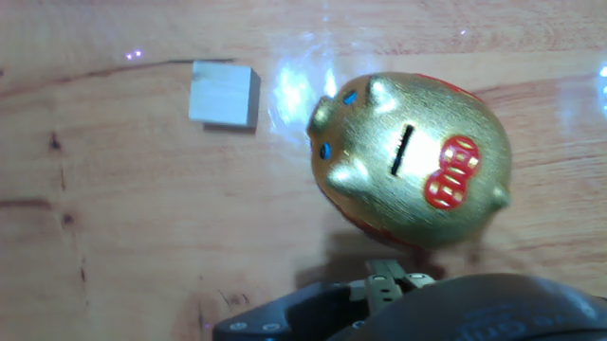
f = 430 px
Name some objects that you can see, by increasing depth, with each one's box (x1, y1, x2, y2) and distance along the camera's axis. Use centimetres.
- gold piggy bank: [307, 73, 511, 249]; 28.9 cm
- white cube: [189, 61, 261, 128]; 36.6 cm

